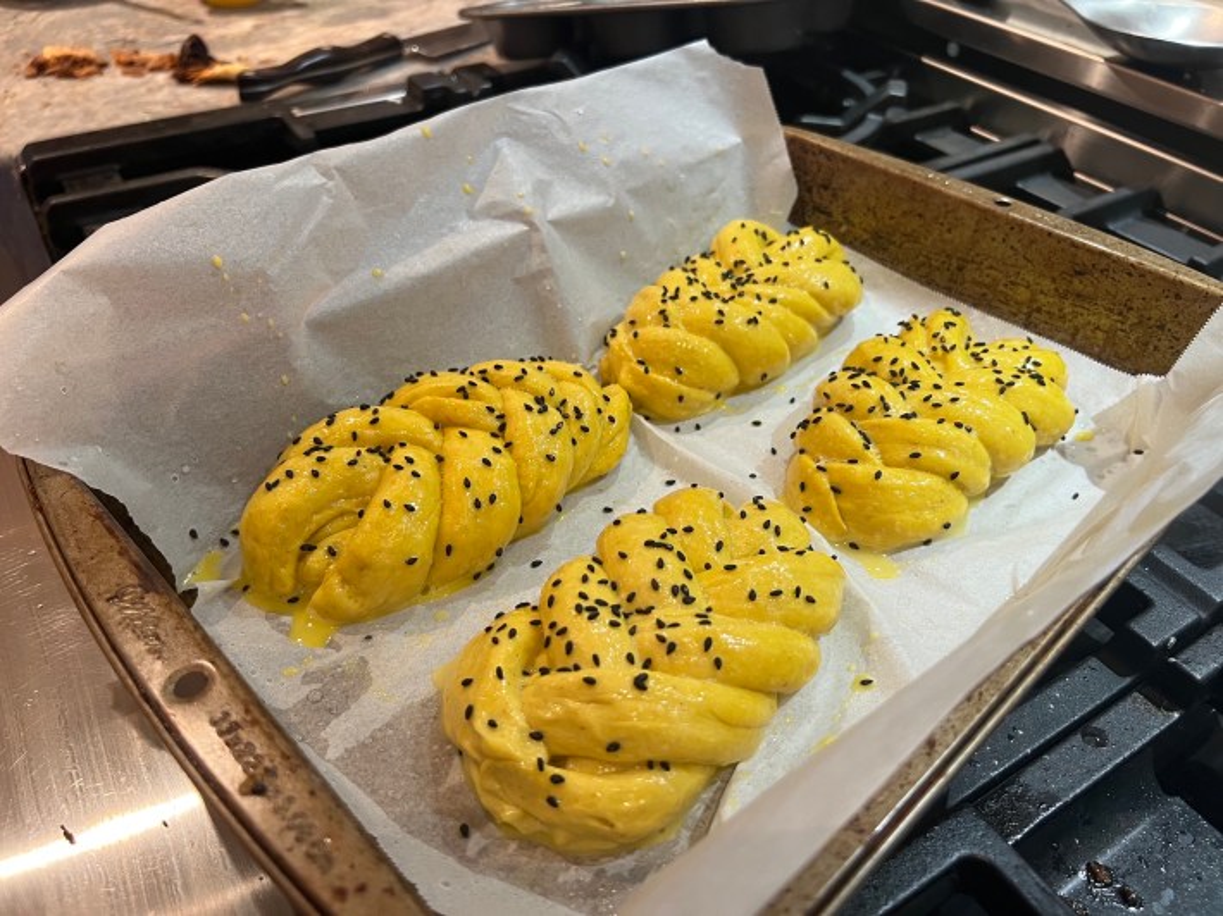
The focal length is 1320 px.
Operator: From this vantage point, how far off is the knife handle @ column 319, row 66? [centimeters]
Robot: 77.4 cm
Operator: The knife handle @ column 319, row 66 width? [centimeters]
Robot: 2.0 cm
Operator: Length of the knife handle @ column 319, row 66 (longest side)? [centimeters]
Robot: 9.9 cm
